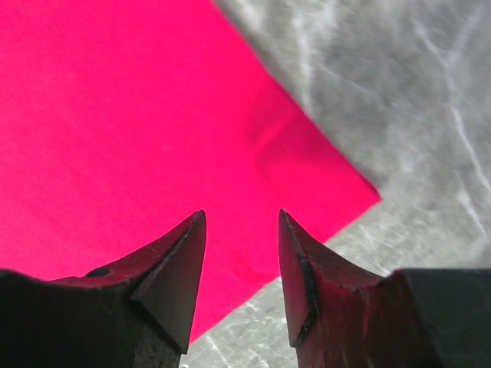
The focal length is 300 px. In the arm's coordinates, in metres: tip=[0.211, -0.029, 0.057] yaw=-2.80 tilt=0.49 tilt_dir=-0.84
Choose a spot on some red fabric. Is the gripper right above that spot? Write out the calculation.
Red fabric: pixel (143, 118)
Where the gripper would land: (259, 180)
Gap right in the image ≈ -0.074 m
Gap up in the image ≈ 0.038 m
Image right, in the arm's axes = (cos(yaw), sin(yaw)) = (cos(-2.80), sin(-2.80)) = (-0.942, -0.335)
Image up, in the arm's axes = (-sin(yaw), cos(yaw)) = (0.335, -0.942)
Move = gap right · image right + gap up · image up = -0.074 · (-0.942, -0.335) + 0.038 · (0.335, -0.942) = (0.082, -0.011) m
New position = tip + move = (0.211, -0.029) + (0.082, -0.011) = (0.293, -0.040) m
Length of the move = √(0.082² + (-0.011)²) = 0.083 m
Lined up (within 0.02 m)? 0.083 ≥ 0.02, so no
